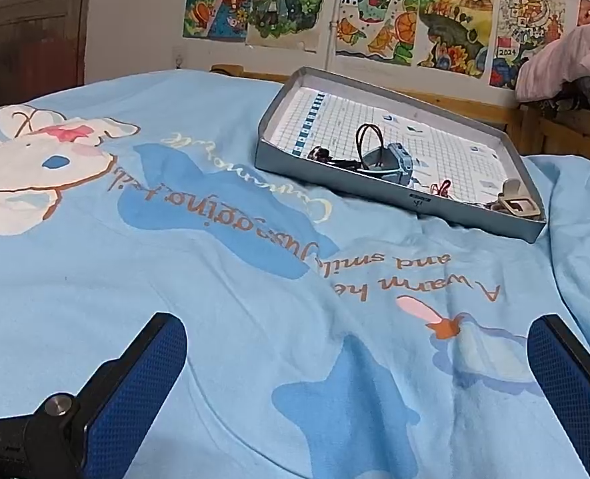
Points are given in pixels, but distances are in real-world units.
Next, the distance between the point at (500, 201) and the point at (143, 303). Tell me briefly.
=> Just about 0.397 meters.
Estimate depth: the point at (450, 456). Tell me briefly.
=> 0.163 meters, roughly.
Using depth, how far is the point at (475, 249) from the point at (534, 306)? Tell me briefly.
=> It comes to 0.105 meters.
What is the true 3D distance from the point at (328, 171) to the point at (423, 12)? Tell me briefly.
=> It's about 1.067 meters.
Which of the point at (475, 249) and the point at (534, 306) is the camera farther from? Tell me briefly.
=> It's the point at (475, 249).
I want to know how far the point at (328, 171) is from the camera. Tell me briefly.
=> About 0.427 meters from the camera.
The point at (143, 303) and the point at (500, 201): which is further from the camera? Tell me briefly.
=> The more distant is the point at (500, 201).
